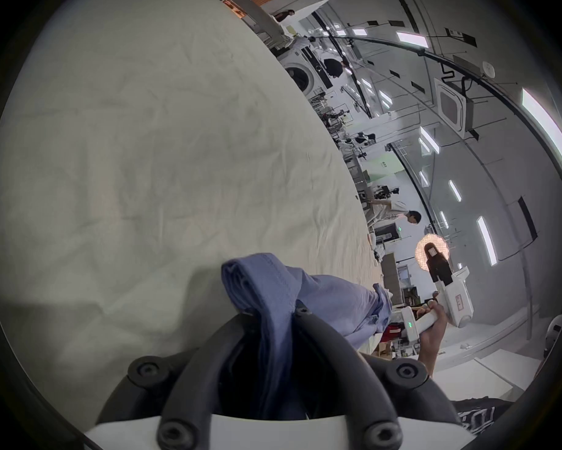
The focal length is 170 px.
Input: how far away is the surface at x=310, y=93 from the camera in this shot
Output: 1.65m or so.
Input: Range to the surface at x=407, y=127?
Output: About 5.37m from the camera.
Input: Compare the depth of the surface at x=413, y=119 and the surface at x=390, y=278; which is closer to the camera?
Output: The surface at x=390, y=278 is closer to the camera.
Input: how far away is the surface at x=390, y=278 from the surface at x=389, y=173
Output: Somewhere around 3.45m.
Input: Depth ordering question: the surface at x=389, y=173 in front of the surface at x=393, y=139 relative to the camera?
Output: Yes.
